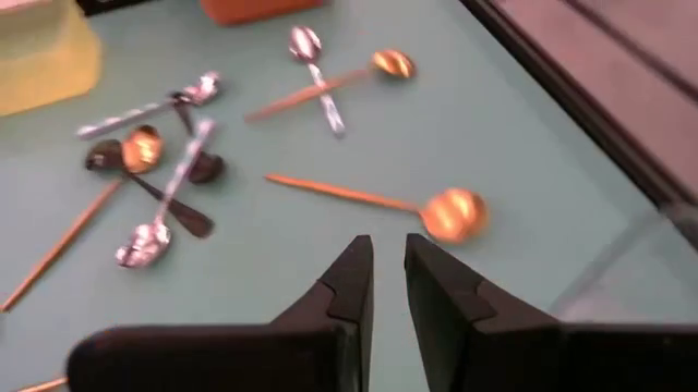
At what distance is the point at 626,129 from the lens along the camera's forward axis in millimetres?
322

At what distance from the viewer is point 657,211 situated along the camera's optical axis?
287 millimetres

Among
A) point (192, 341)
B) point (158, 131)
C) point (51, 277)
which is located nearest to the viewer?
point (192, 341)

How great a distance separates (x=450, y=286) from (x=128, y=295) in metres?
0.315

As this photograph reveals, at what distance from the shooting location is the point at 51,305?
0.301 metres

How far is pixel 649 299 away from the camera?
0.829 ft

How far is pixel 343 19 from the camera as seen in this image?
47.9 cm

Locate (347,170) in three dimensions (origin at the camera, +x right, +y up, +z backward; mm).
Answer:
(2, 25, -343)

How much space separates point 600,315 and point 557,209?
0.288ft

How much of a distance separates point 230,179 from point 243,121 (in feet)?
0.259

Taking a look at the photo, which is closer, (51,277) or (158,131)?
(51,277)

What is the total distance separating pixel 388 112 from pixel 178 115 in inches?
9.68

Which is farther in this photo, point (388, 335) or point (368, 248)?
point (388, 335)

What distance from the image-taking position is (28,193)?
37.3cm

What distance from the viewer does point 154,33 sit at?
0.514 meters

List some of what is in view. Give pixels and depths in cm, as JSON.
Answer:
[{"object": "gold spoon", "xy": [437, 207], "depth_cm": 29.8}]

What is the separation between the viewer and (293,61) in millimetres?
442

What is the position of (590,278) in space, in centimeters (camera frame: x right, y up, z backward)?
(18.6, -6.3, -26.5)
